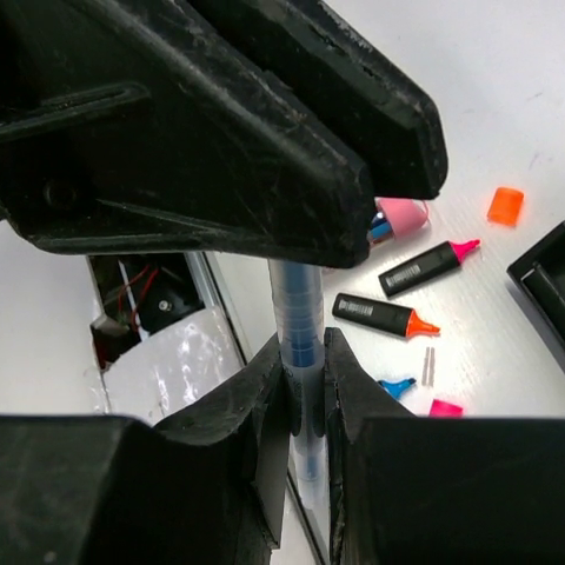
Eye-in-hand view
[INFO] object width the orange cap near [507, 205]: 0.029 m
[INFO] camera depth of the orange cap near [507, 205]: 0.430 m
